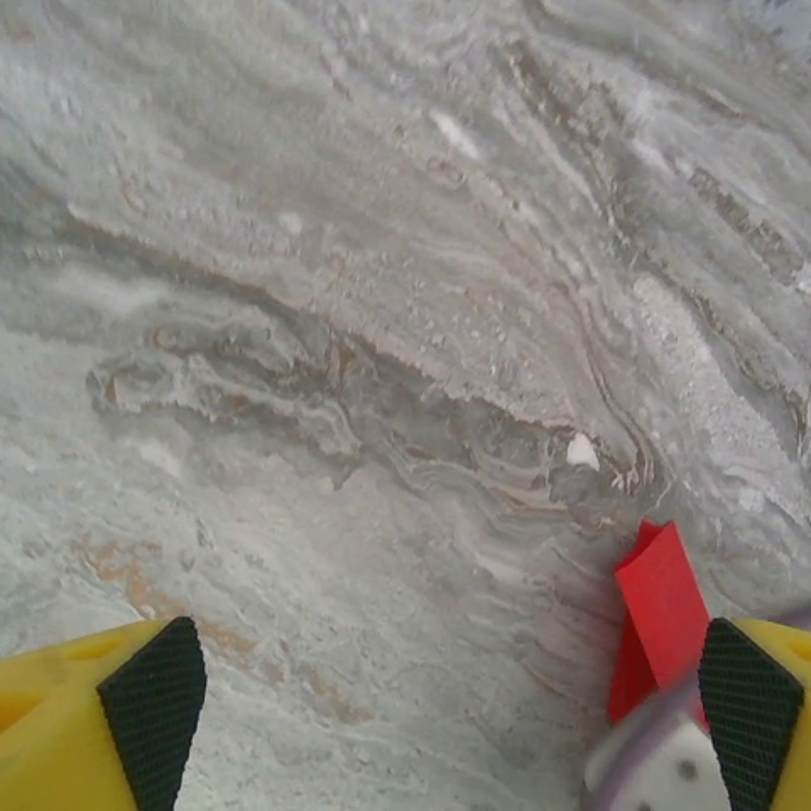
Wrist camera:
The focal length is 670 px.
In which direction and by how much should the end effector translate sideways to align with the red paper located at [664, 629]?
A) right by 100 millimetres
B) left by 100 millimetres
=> A) right by 100 millimetres
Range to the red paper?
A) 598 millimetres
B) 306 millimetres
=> B) 306 millimetres
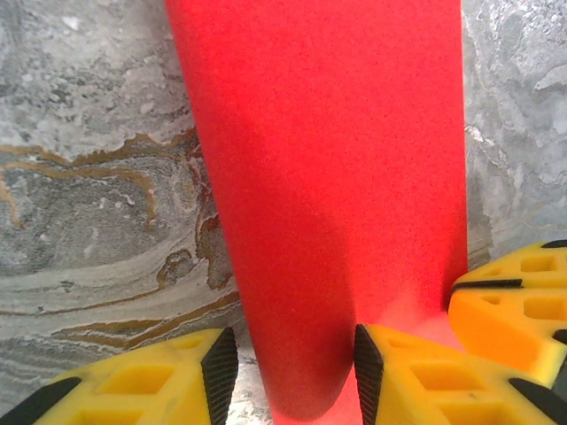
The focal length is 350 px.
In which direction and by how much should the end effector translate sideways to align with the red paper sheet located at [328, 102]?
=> Right by 8 millimetres
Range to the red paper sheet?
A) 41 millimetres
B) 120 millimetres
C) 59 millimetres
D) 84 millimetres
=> D) 84 millimetres
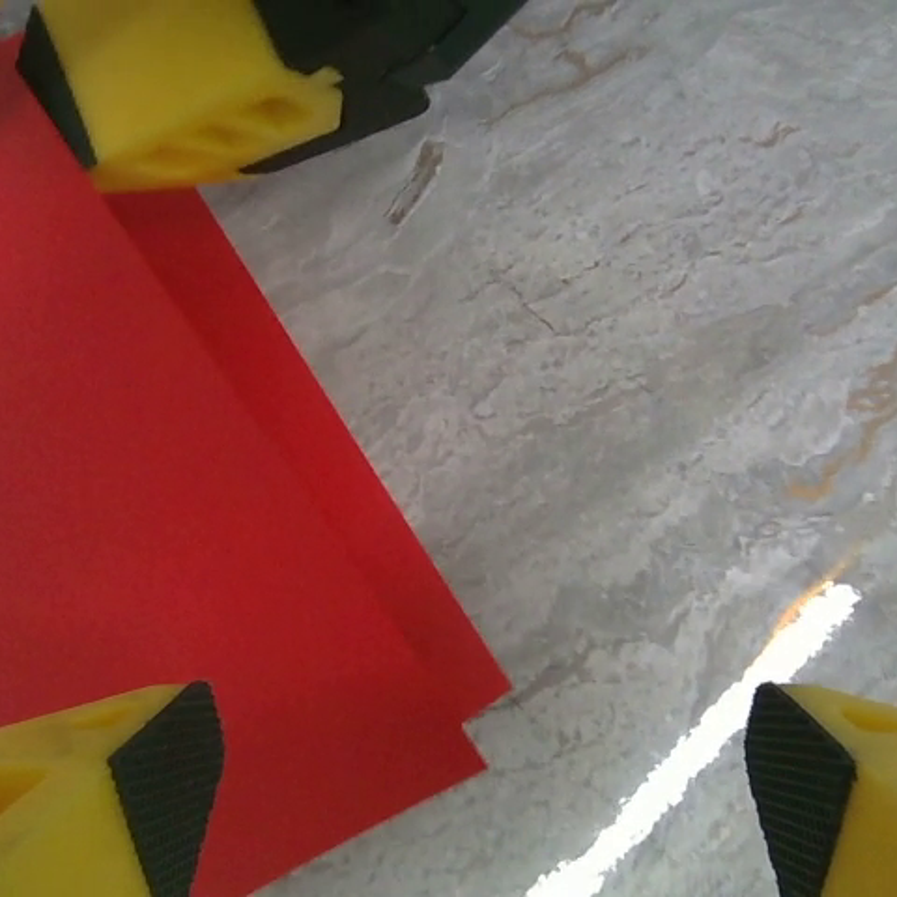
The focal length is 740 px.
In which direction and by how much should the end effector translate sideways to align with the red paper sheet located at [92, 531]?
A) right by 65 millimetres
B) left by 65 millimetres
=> B) left by 65 millimetres
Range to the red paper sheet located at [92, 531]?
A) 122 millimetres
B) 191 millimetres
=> A) 122 millimetres
